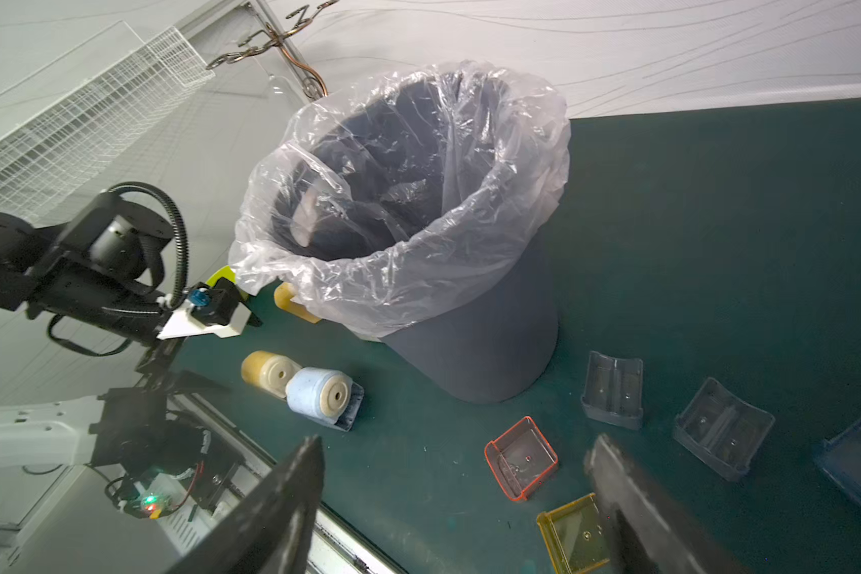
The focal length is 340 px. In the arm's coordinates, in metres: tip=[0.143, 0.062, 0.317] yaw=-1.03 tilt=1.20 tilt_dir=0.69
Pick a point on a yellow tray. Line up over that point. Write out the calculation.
Yellow tray: pixel (571, 540)
Spot straight below the gripper: (576, 542)
Error right in the picture ≈ -0.004 m
Error up in the picture ≈ 0.001 m
Picture right, in the arm's axes = (cos(yaw), sin(yaw)) = (cos(-1.03), sin(-1.03)) = (0.515, -0.857)
Picture up, in the arm's axes = (-sin(yaw), cos(yaw)) = (0.857, 0.515)
Move = error right × picture right + error up × picture up = -0.004 × (0.515, -0.857) + 0.001 × (0.857, 0.515) = (-0.001, 0.004) m
New position = tip + move = (0.143, 0.062) + (-0.001, 0.004) = (0.142, 0.066) m
Length of the move = √((-0.001)² + 0.004²) = 0.004 m
Lined up to begin with (within 0.02 m)? 0.004 < 0.02, so yes
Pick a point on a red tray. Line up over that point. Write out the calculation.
Red tray: pixel (521, 458)
Spot straight below the gripper: (576, 542)
Error right in the picture ≈ -0.044 m
Error up in the picture ≈ 0.069 m
Picture right, in the arm's axes = (cos(yaw), sin(yaw)) = (cos(-1.03), sin(-1.03)) = (0.515, -0.857)
Picture up, in the arm's axes = (-sin(yaw), cos(yaw)) = (0.857, 0.515)
Move = error right × picture right + error up × picture up = -0.044 × (0.515, -0.857) + 0.069 × (0.857, 0.515) = (0.036, 0.073) m
New position = tip + move = (0.143, 0.062) + (0.036, 0.073) = (0.179, 0.135) m
Length of the move = √(0.036² + 0.073²) = 0.081 m
Lined up to begin with (within 0.02 m)? 0.081 ≥ 0.02, so no
